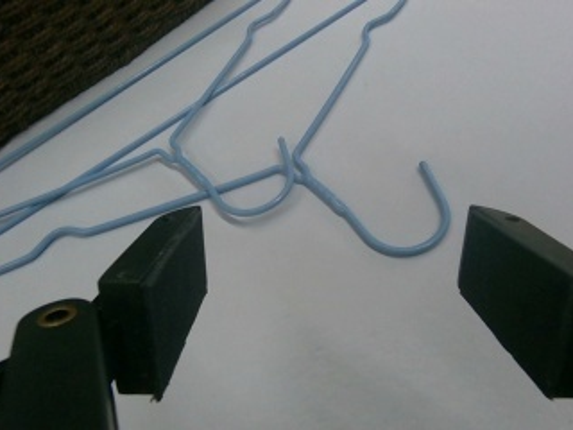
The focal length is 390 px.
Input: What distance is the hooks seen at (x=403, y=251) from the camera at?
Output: It's 19.7 cm away.
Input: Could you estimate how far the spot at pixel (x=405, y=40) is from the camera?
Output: About 29.3 cm from the camera.
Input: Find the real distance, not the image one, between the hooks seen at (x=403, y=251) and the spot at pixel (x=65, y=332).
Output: Best guess: 16.3 cm.
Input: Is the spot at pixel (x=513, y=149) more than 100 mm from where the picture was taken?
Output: Yes.
